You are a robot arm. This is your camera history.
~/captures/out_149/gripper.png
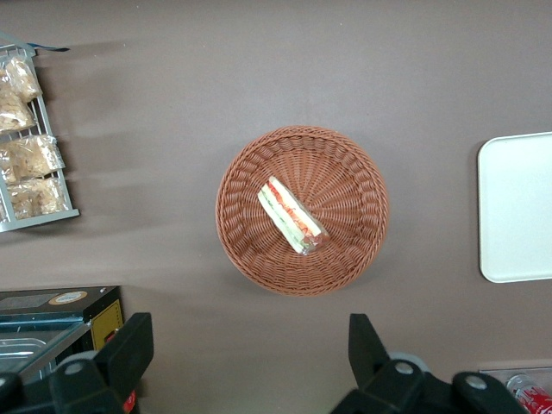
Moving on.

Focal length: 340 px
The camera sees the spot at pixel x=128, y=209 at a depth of 64.0 cm.
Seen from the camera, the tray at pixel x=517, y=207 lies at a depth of 60.3 cm.
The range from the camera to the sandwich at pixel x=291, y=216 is 52.7 cm.
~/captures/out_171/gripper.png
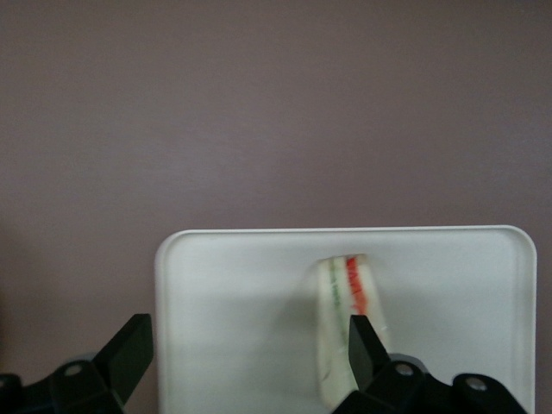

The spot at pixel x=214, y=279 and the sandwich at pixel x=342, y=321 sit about 13.4 cm from each other.
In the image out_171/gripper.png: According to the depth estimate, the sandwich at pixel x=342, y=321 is 32.5 cm from the camera.
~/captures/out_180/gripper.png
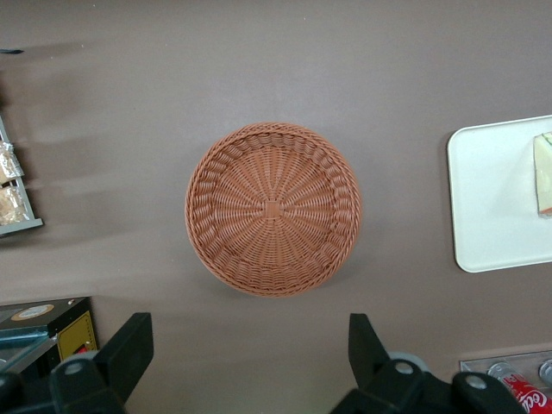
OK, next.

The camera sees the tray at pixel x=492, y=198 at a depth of 60.8 cm.
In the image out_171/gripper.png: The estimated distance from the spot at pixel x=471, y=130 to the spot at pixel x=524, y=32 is 11.5 cm.
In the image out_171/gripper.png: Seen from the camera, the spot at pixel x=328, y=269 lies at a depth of 33.8 cm.
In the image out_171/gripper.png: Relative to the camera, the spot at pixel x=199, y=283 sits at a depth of 33.9 cm.
